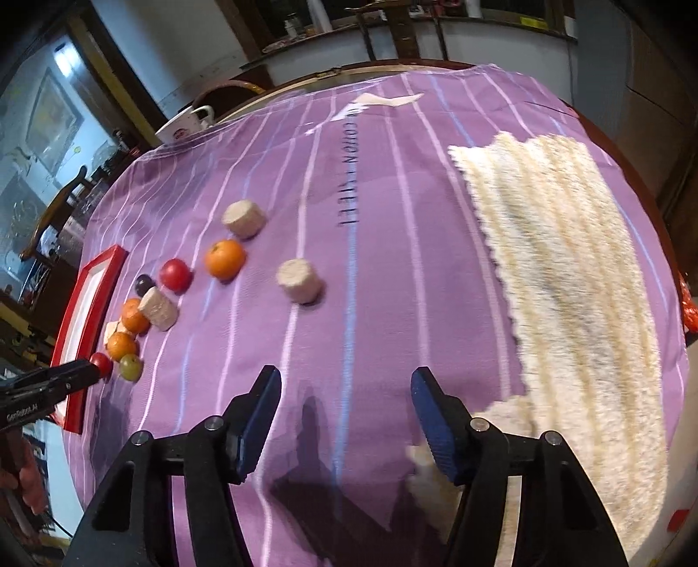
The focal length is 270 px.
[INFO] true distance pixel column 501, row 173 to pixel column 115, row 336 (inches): 14.8
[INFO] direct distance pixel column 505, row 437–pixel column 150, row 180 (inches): 27.6
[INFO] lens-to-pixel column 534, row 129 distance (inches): 8.0
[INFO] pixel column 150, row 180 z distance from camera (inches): 17.7
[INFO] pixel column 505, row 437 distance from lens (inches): 2.6
